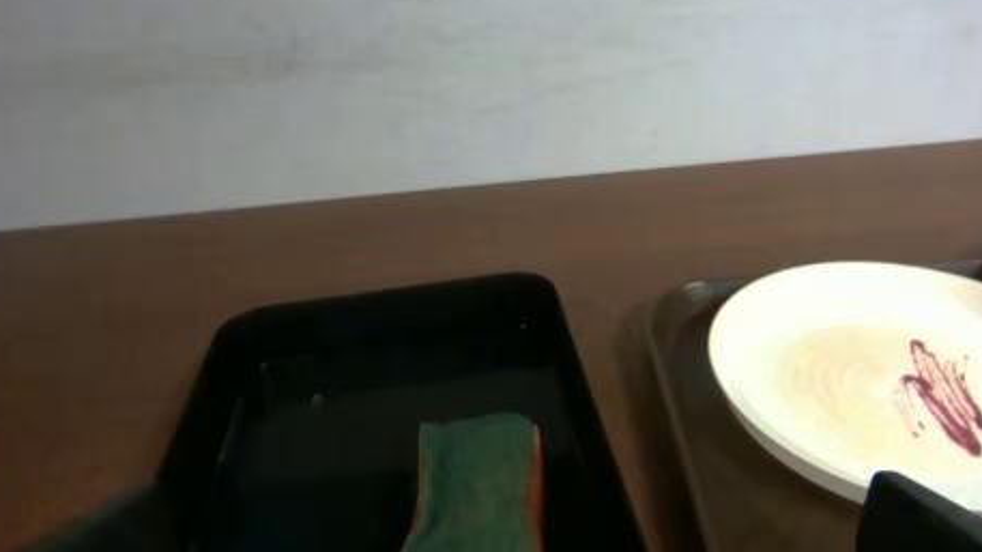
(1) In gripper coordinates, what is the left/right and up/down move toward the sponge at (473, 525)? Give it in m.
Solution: left 0.017 m, down 0.133 m
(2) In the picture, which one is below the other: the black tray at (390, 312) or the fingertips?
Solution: the fingertips
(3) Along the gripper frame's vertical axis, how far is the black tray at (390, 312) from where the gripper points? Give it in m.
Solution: down 0.124 m
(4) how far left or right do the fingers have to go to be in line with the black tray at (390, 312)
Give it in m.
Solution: left 0.074 m
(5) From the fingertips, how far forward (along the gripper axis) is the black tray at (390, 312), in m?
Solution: around 0.275 m
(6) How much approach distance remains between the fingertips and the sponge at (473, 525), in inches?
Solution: around 5.0 in
